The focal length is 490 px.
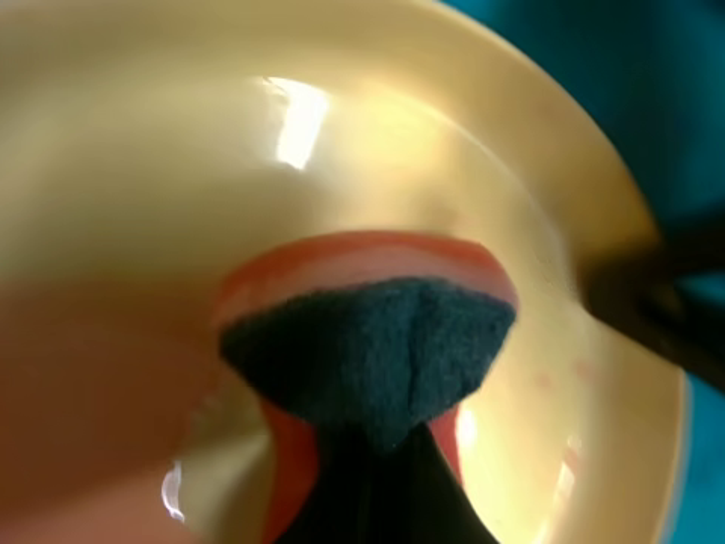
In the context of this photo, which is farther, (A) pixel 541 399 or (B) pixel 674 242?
(A) pixel 541 399

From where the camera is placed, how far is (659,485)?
0.131 m

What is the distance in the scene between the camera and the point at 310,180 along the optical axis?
0.337ft

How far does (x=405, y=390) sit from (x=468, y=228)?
44 mm

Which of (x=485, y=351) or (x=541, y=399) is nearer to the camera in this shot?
(x=485, y=351)

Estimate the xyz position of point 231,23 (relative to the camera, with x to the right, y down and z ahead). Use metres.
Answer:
(-0.025, -0.047, 0.095)

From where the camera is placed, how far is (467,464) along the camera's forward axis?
12.5 cm

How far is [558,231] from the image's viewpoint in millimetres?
118

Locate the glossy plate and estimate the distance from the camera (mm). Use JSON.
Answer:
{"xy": [129, 182], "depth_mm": 95}

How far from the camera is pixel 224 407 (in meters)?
0.101

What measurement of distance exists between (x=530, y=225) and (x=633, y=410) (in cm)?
6.1

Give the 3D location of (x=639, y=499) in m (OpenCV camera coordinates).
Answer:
(0.077, 0.063, 0.131)

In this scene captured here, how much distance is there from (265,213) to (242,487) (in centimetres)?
5.6

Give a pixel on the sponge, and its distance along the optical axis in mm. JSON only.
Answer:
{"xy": [370, 355], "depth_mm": 82}

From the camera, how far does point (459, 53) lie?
4.14 inches

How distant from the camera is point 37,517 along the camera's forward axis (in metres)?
0.092

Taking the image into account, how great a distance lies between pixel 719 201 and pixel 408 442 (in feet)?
0.393

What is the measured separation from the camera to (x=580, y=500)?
13.4 cm
